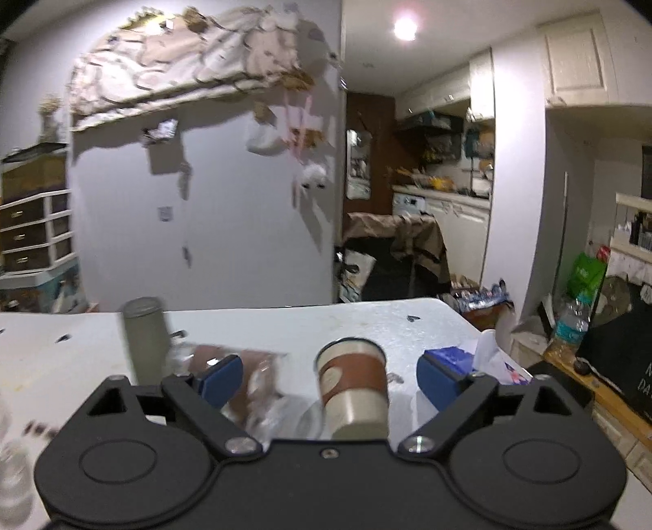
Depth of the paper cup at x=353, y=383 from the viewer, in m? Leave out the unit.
0.275
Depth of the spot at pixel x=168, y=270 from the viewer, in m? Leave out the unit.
1.082
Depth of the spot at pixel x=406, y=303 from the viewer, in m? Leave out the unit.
0.608
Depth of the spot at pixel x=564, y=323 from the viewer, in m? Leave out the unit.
1.154
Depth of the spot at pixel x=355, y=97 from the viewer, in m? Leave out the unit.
2.840
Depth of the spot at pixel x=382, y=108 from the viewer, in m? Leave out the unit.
2.936
